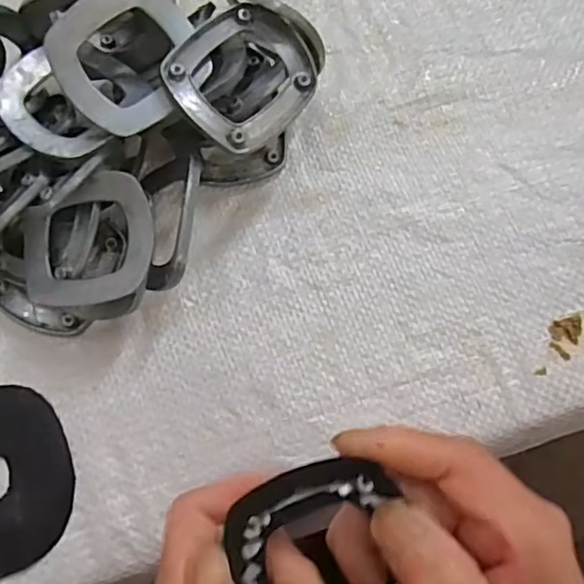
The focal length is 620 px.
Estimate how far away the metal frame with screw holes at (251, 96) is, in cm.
26.8
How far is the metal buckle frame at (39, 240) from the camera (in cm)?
26.7
